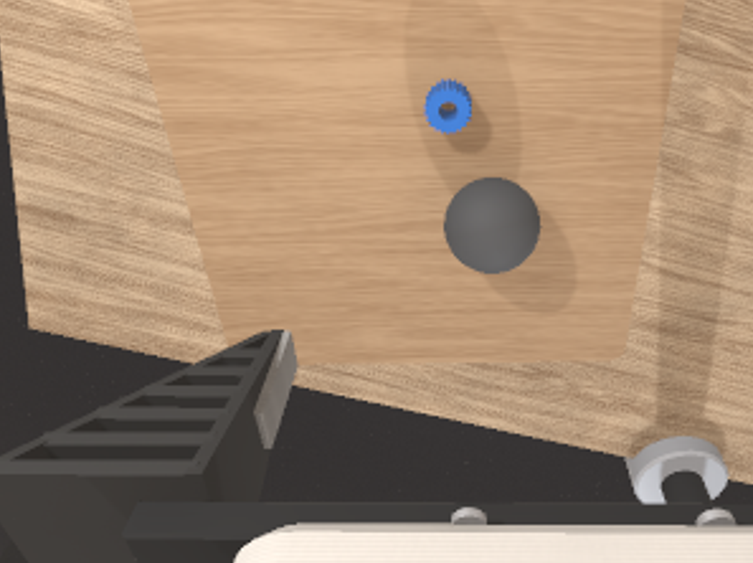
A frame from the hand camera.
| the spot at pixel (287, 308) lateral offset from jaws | left 16 centimeters |
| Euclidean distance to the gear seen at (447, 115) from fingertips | 29 centimeters |
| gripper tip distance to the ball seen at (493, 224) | 25 centimeters |
